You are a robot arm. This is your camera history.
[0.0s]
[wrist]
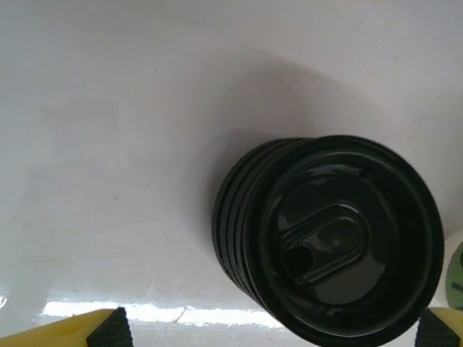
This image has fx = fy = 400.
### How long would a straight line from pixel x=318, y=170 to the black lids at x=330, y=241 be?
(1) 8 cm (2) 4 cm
(2)

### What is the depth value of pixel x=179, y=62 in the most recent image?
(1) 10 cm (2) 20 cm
(2)

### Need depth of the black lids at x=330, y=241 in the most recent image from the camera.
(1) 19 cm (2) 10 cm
(1)

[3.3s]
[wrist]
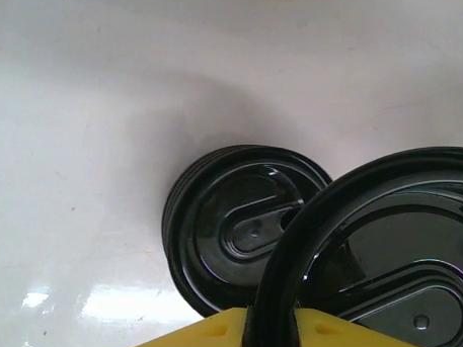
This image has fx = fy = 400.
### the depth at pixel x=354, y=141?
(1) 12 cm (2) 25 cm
(2)

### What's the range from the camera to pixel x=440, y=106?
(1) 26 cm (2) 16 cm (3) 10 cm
(1)

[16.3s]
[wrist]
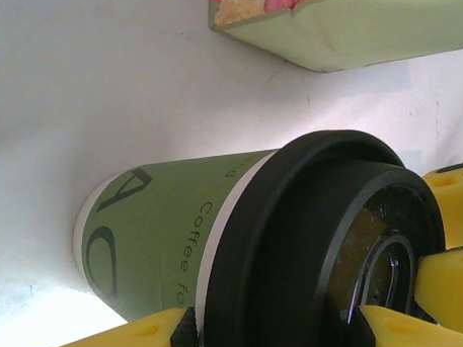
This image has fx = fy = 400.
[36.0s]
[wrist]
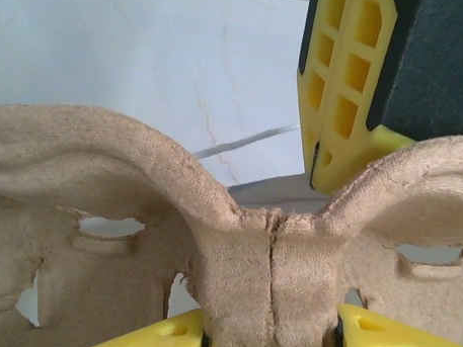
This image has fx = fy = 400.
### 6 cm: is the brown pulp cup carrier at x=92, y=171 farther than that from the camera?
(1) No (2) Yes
(2)

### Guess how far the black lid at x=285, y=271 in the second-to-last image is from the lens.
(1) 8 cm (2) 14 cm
(1)

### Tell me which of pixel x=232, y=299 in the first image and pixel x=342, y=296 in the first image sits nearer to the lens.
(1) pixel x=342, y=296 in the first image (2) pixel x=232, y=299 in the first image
(1)

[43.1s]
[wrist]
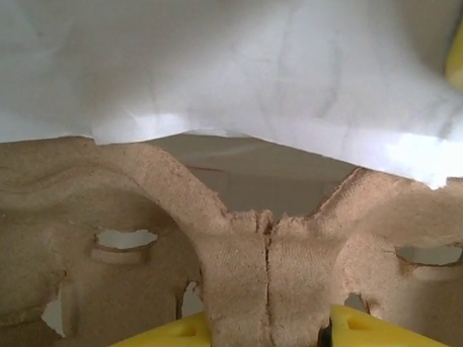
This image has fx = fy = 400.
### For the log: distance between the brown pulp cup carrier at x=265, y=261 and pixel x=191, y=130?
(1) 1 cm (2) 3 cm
(2)

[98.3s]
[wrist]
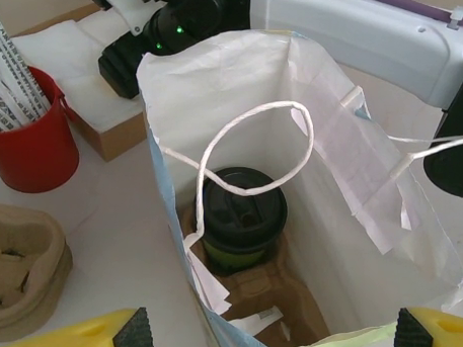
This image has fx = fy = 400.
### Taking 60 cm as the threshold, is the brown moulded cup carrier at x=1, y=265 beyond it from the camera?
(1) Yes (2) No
(2)

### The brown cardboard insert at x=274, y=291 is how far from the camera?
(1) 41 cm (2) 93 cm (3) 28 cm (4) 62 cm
(1)

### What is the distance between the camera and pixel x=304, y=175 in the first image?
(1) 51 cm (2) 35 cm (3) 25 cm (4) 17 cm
(4)

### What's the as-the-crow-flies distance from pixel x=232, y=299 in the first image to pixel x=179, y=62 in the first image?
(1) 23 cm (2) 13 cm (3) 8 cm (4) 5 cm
(2)

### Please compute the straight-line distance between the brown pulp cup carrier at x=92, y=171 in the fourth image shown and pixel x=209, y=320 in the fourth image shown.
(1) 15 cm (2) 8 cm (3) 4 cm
(3)

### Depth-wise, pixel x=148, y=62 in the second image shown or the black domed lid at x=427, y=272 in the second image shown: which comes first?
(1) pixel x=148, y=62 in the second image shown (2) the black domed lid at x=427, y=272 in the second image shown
(2)

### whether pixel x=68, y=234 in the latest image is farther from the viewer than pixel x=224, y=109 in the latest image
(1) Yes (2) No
(1)

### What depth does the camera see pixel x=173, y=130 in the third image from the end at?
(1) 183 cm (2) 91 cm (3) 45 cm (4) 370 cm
(3)

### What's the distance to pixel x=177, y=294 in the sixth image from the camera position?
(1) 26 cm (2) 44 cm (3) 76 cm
(2)

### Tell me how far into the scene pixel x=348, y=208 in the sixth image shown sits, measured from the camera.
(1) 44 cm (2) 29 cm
(2)

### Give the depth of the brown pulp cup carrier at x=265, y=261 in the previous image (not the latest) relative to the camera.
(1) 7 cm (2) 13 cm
(1)

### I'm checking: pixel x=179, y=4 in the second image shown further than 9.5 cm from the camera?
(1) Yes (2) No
(1)

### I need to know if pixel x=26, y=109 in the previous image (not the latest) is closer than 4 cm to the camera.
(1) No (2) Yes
(1)

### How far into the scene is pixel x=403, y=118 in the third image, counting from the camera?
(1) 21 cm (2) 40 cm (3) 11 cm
(2)

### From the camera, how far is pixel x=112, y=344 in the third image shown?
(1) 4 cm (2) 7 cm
(2)

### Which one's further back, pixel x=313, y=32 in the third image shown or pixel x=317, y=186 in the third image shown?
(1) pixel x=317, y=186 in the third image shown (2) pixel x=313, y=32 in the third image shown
(2)

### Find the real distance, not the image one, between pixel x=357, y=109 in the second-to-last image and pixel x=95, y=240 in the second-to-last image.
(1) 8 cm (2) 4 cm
(1)

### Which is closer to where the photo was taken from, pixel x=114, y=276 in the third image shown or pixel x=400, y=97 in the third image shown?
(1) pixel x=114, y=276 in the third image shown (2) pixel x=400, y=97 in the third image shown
(1)

